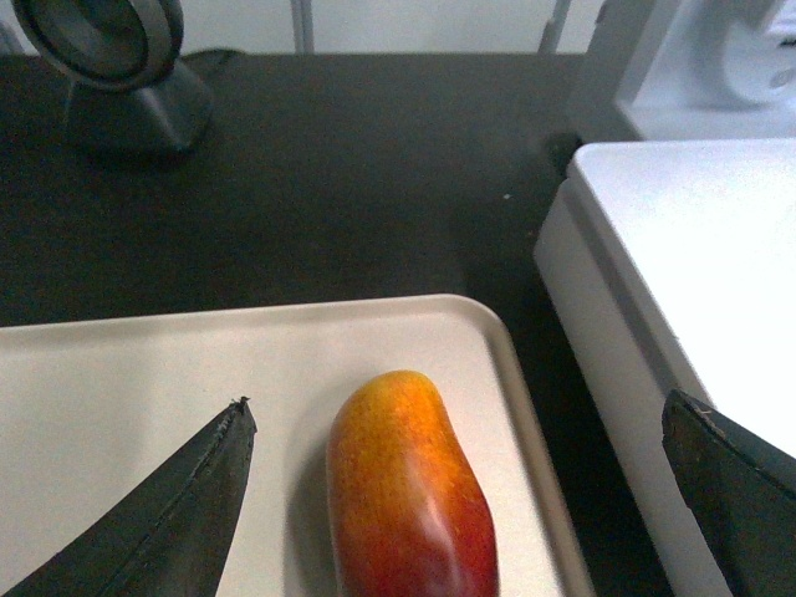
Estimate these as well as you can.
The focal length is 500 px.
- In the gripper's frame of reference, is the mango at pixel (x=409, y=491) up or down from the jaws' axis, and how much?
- down by 7.1 centimeters
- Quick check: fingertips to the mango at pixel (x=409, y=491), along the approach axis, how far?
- 4.2 centimeters
